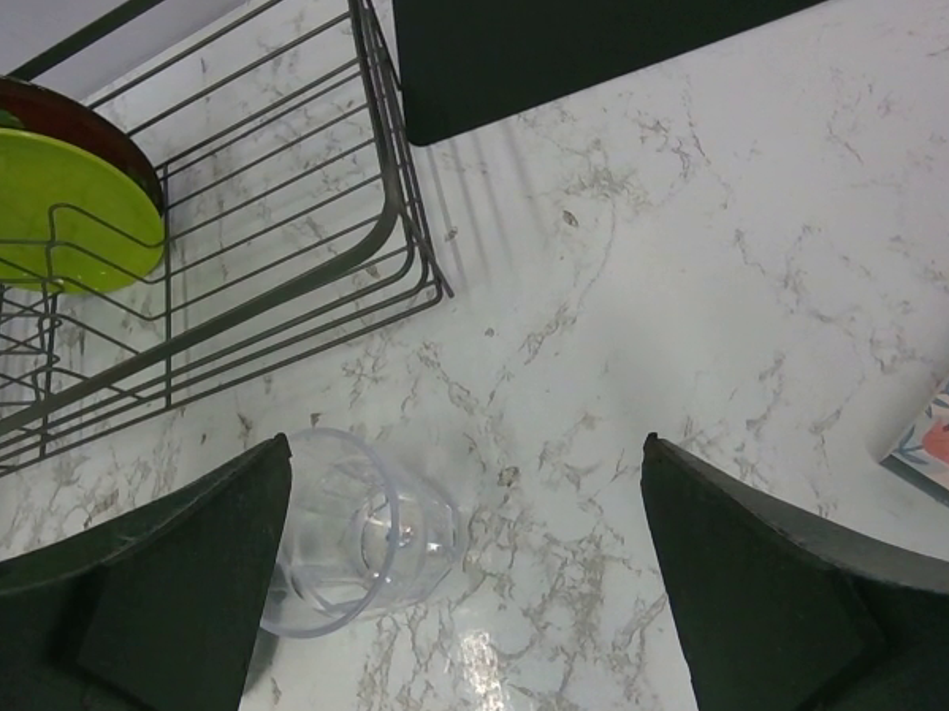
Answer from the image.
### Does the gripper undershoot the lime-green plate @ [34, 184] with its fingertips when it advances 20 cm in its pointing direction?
Yep.

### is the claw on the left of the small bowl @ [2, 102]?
Nope.

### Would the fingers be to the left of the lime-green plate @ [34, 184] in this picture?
Nope.

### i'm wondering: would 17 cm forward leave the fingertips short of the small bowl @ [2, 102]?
Yep.

